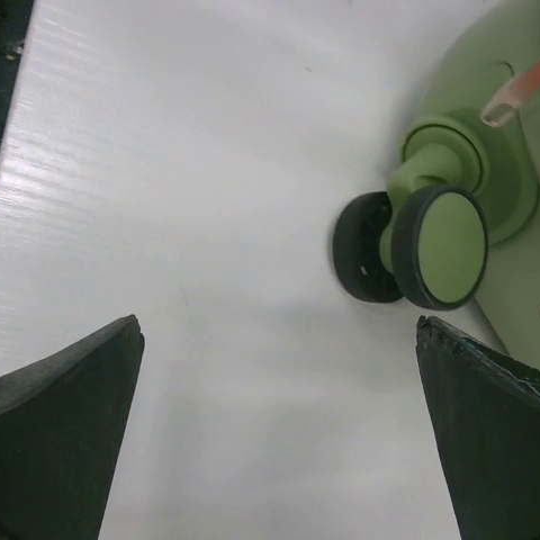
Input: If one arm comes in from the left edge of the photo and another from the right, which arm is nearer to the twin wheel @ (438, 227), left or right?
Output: right
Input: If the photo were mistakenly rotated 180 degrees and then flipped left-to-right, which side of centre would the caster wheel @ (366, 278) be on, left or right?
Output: right
